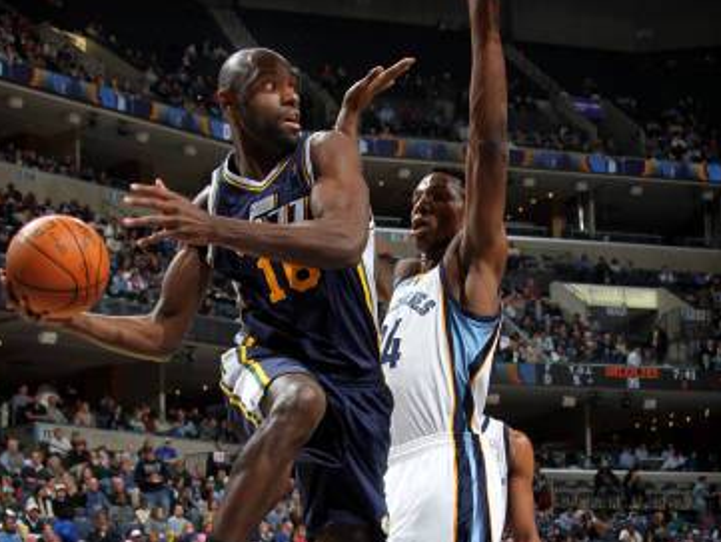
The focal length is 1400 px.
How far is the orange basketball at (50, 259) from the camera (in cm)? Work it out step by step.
Endpoints: (3, 266), (111, 266)
Physical size ≈ 28.2 cm
Apparent size = 111 − 3 = 108 px
Distance from the camera = focal length × physical size / apparent size = 1400 × 28.2 / 108 = 365.6 cm
